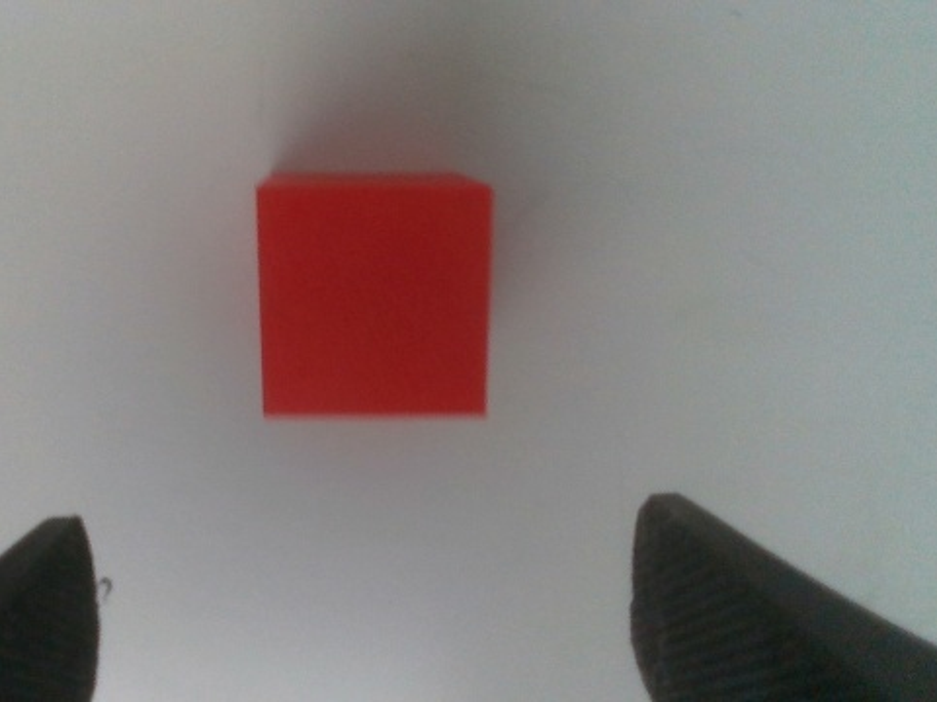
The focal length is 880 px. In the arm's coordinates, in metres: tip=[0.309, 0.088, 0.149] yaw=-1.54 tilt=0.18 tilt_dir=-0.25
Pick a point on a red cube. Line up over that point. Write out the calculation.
Red cube: pixel (375, 299)
Going straight down, the gripper lands at: (335, 383)
Gap right in the image ≈ 0.007 m
Gap up in the image ≈ 0.030 m
Image right, in the arm's axes = (cos(yaw), sin(yaw)) = (cos(-1.54), sin(-1.54)) = (0.031, -1.000)
Image up, in the arm's axes = (-sin(yaw), cos(yaw)) = (1.000, 0.031)
Move = gap right × image right + gap up × image up = 0.007 × (0.031, -1.000) + 0.030 × (1.000, 0.031) = (0.030, -0.006) m
New position = tip + move = (0.309, 0.088) + (0.030, -0.006) = (0.339, 0.082) m
Distance to move = √(0.030² + (-0.006)²) = 0.031 m
Already lined up (within 0.02 m)? 0.031 ≥ 0.02, so no
